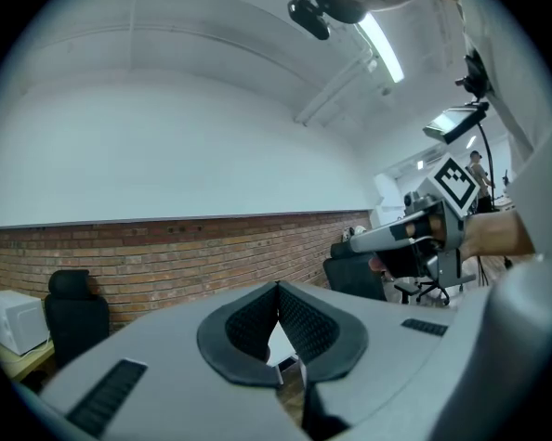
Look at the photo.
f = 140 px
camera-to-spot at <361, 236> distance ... 17 centimeters.
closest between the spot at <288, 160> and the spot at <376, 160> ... The spot at <288, 160>.
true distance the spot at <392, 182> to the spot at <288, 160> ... 612 centimeters.
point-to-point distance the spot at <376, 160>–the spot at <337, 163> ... 123 centimeters.
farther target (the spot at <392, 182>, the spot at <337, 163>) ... The spot at <392, 182>.
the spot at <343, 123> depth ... 227 centimeters.
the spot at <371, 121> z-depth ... 229 centimeters.
